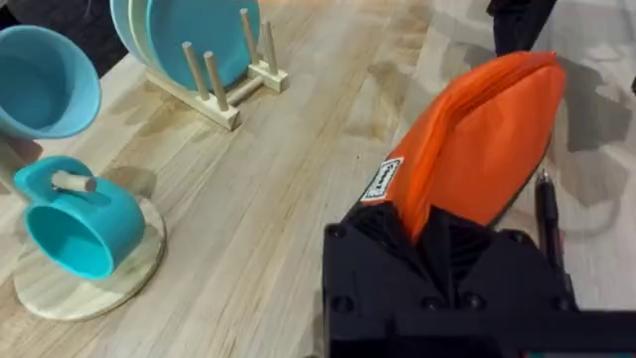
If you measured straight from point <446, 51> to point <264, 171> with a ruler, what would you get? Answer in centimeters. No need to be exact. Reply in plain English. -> Best guess: 25 cm.
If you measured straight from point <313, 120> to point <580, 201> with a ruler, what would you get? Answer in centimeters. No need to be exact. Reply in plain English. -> Best guess: 23 cm.
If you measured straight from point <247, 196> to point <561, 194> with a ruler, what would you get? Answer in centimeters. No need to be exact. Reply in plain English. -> Best guess: 25 cm.
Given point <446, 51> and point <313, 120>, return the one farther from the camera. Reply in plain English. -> Point <446, 51>, it's more distant.
